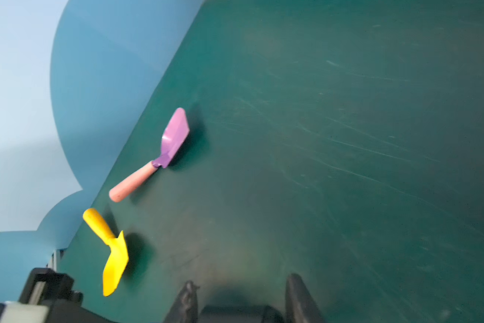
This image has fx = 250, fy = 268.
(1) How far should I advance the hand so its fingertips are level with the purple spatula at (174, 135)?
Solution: That'd be 30.0 centimeters.
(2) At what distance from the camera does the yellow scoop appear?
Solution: Estimated at 38.3 centimeters.
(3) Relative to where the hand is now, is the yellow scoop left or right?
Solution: That's left.
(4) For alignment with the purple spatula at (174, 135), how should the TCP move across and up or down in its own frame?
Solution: It's 9.1 centimeters left and 7.3 centimeters down.
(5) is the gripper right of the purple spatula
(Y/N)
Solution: Y
